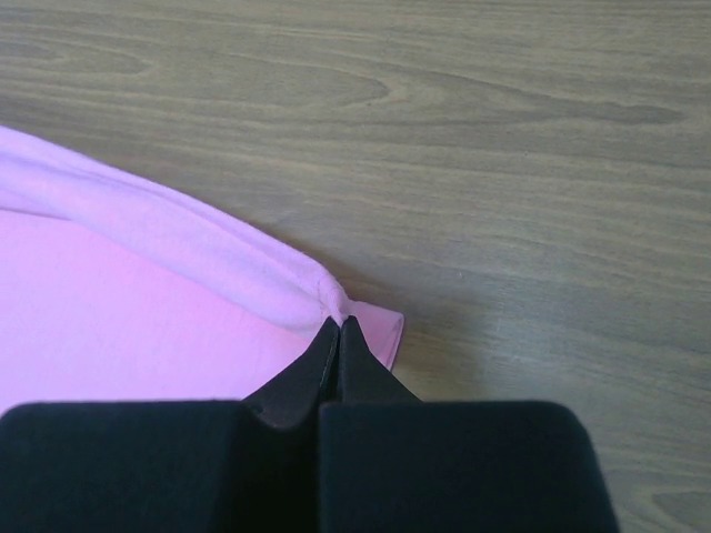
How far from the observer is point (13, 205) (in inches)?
10.43

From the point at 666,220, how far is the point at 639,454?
0.330 ft

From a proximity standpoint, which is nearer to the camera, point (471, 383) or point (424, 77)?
point (471, 383)

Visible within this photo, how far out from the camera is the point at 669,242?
0.189 metres

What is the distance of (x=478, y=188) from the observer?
21.0 cm

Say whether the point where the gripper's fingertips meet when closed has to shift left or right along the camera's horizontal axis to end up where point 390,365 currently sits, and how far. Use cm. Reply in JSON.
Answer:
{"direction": "right", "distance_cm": 2.0}

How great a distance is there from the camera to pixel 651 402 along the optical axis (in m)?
0.181

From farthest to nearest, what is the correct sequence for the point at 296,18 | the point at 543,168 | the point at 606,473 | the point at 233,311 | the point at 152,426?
the point at 296,18
the point at 233,311
the point at 543,168
the point at 606,473
the point at 152,426

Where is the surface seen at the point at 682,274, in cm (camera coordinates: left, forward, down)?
(-13.9, 18.6, 0.2)

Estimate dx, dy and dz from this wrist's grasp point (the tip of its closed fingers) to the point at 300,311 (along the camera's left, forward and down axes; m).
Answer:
(0.022, 0.060, 0.001)

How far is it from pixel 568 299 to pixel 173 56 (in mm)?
257

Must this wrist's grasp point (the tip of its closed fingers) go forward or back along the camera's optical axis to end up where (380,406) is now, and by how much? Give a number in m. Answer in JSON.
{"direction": "back", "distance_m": 0.114}

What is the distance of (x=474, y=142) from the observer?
0.703 feet

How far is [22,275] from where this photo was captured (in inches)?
10.12

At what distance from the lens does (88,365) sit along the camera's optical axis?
0.791ft

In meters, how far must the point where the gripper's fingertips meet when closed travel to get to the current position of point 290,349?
0.075

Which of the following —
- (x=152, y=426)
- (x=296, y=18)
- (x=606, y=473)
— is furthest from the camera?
(x=296, y=18)

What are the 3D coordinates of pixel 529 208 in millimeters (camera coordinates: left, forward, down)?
(-80, 204, -29)

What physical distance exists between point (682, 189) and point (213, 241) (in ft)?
0.723

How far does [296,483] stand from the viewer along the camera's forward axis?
0.056 metres

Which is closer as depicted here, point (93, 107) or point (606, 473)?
point (606, 473)

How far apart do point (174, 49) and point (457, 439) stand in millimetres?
296

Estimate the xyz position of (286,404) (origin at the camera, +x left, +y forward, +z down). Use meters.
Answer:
(0.013, 0.077, 0.024)

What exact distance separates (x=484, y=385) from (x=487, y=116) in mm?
129

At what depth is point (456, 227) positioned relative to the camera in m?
0.209

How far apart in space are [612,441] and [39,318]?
0.992ft

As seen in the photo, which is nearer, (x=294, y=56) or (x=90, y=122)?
(x=294, y=56)
